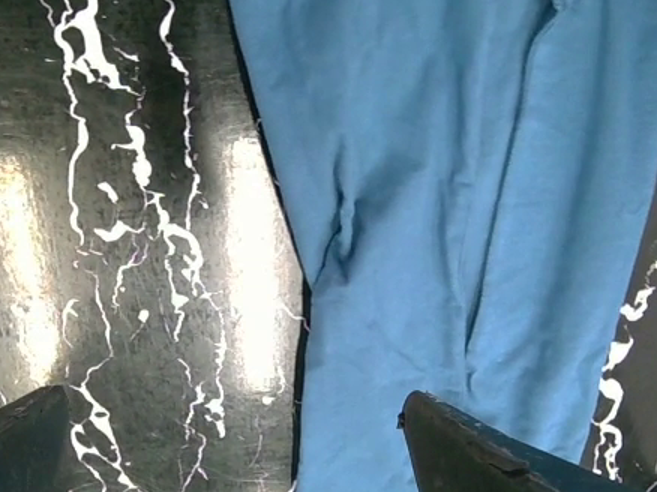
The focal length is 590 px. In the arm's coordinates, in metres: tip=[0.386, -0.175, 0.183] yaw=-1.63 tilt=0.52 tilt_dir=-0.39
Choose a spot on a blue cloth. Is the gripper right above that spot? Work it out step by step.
Blue cloth: at (464, 111)
Spot straight below the gripper: (182, 241)
Offset right in the image ≈ 0.136 m
Offset up in the image ≈ 0.065 m
Image right, in the arm's axes = (cos(yaw), sin(yaw)) = (cos(-1.63), sin(-1.63)) = (-0.059, -0.998)
Image up, in the arm's axes = (-sin(yaw), cos(yaw)) = (0.998, -0.059)
Move = offset right × image right + offset up × image up = 0.136 × (-0.059, -0.998) + 0.065 × (0.998, -0.059) = (0.057, -0.140) m
New position = tip + move = (0.386, -0.175) + (0.057, -0.140) = (0.443, -0.315) m
Distance to move = √(0.057² + (-0.140)²) = 0.151 m
Lined up (within 0.02 m)? 0.151 ≥ 0.02, so no
